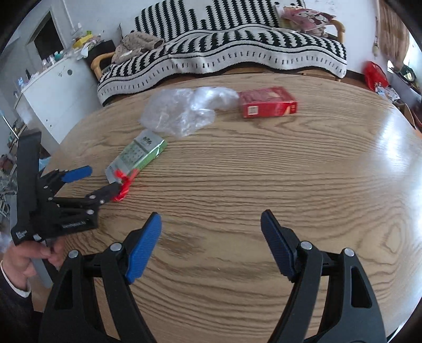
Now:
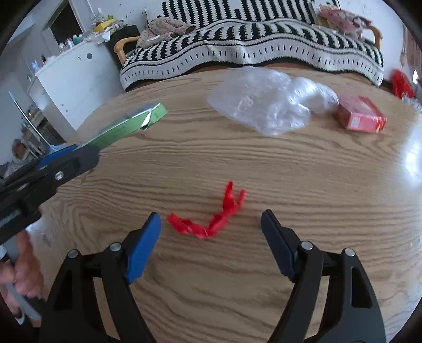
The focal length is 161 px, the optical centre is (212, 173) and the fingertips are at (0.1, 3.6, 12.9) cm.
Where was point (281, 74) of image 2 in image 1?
[184, 90]
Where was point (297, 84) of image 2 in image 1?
[197, 94]
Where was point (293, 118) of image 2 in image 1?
[198, 120]
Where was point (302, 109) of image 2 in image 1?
[205, 112]
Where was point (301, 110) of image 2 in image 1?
[204, 112]
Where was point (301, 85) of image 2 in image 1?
[201, 93]
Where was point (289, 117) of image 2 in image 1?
[195, 119]
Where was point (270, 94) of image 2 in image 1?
[179, 107]
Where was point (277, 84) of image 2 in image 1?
[183, 98]
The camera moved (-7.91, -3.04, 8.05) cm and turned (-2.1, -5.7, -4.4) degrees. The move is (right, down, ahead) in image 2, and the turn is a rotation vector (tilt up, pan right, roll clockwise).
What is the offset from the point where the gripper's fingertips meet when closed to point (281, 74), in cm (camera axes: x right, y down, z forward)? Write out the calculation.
Match in image 1: (184, 90)
Lens distortion: too large to triangulate
Estimated depth ~ 14.1 cm
Right of the camera ~ 7.6 cm
Down from the camera ~ -10.8 cm
Offset = (right, down, depth) - fingertips = (7.6, -10.8, 14.1) - (0.1, 3.6, 12.9) = (7.5, -14.4, 1.2) cm
Would the fingertips close on that exact spot? no
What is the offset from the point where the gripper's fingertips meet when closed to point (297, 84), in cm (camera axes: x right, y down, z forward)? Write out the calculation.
Match in image 1: (197, 94)
Lens distortion: too large to triangulate
Estimated depth ~ 13.4 cm
Right of the camera ~ 9.0 cm
Down from the camera ~ -9.4 cm
Offset = (right, down, depth) - fingertips = (9.0, -9.4, 13.4) - (0.1, 3.6, 12.9) = (8.9, -13.0, 0.5) cm
Would the fingertips close on that exact spot? no
